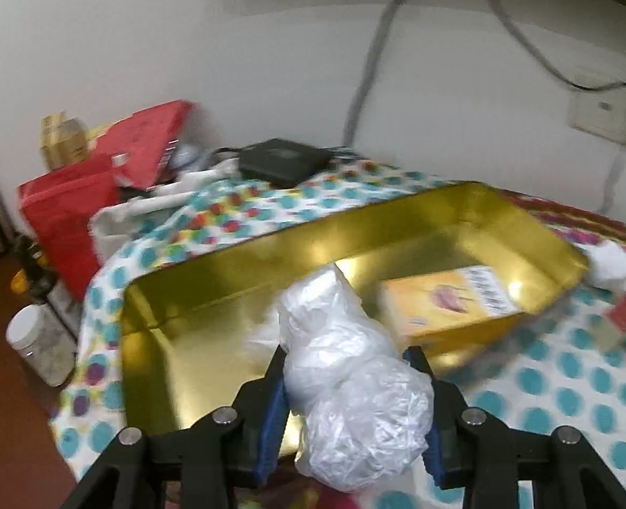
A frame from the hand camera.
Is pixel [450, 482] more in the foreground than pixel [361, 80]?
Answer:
Yes
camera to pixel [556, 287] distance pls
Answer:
23 centimetres
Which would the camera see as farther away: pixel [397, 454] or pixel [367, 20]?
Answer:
Pixel [367, 20]
